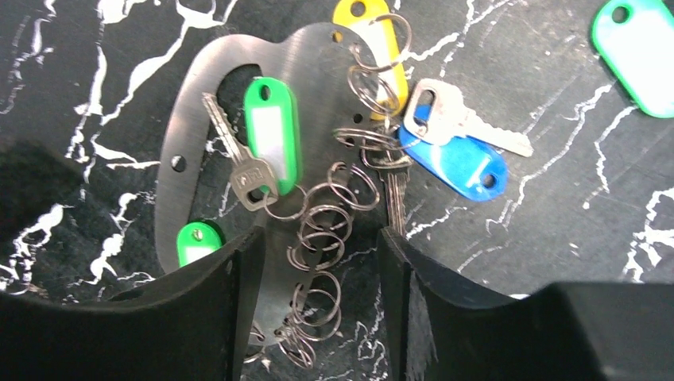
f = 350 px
Query: If the green-tagged key at (197, 241) gets towed away from the middle of the image, which side goes last, right or left?
A: left B: right
Result: B
Query: If a horizontal line swept up the image from its bottom edge, which would it touch first, the green tag at (270, 103) or the bare metal key at (251, 176)?
A: the bare metal key B: the green tag
Result: A
Query: Compared with the green tag at (270, 103), does the bare metal key at (251, 176) have more room between it and the photo's top edge?
A: no B: yes
Result: B
